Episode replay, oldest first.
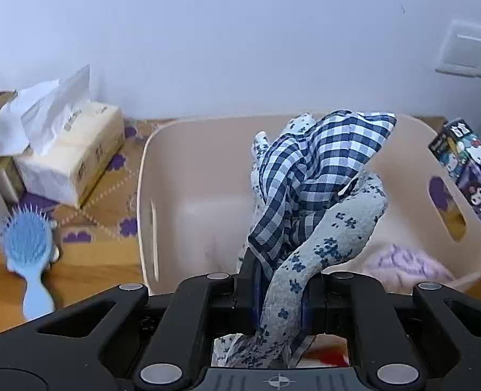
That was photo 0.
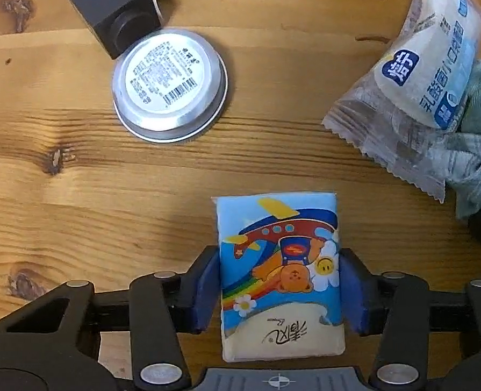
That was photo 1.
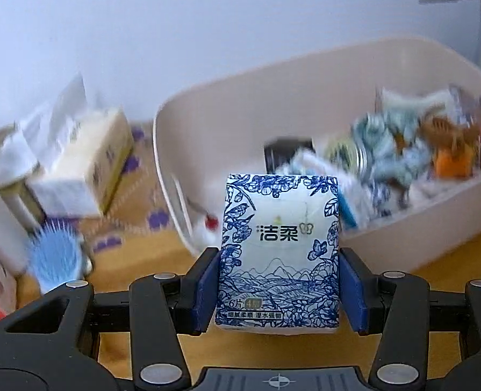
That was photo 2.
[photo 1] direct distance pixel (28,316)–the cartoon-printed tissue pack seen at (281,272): 3.1 in
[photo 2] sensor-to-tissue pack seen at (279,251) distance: 5.4 in
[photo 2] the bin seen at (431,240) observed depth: 10.9 in
